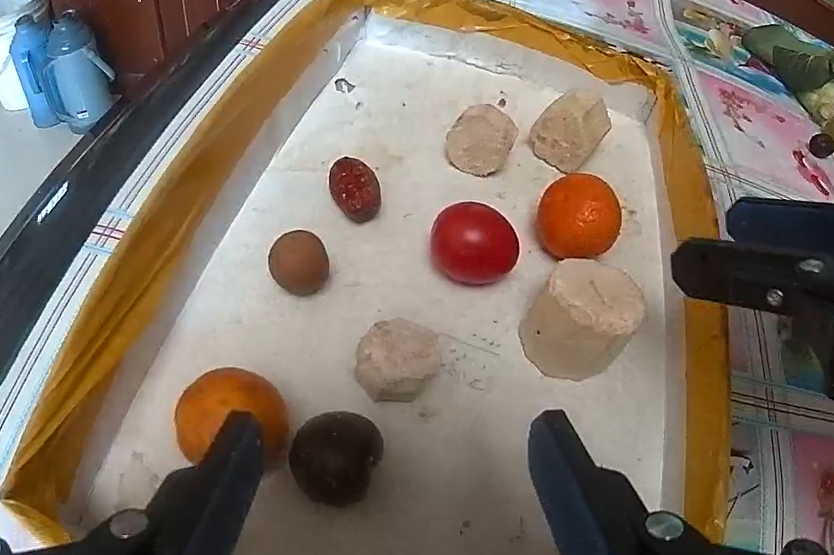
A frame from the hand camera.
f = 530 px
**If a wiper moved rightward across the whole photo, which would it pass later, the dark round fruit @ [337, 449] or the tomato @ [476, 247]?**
the tomato

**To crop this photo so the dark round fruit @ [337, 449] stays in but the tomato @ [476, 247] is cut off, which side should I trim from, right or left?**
right

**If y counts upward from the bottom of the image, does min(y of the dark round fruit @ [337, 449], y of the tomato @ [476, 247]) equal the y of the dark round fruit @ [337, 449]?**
yes

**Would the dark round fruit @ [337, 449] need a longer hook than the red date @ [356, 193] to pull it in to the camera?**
no

